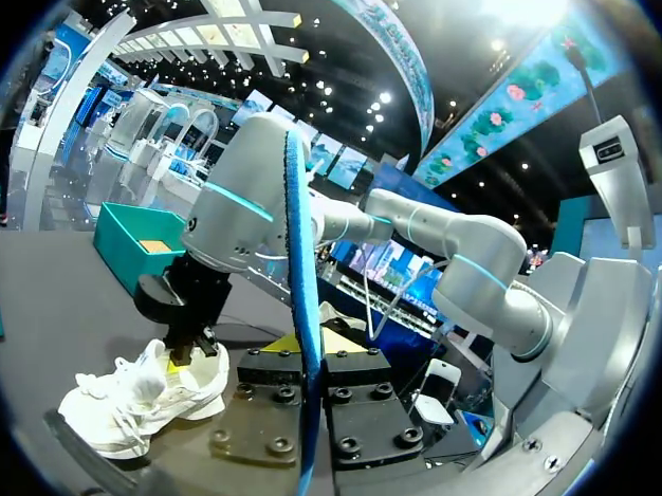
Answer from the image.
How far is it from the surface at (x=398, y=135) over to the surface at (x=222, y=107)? 553 centimetres
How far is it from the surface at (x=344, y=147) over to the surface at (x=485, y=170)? 406 centimetres
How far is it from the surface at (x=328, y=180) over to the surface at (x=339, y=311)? 479 centimetres
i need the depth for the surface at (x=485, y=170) 440 centimetres
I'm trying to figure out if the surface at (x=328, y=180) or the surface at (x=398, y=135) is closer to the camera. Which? the surface at (x=398, y=135)
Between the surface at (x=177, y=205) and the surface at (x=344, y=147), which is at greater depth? the surface at (x=344, y=147)
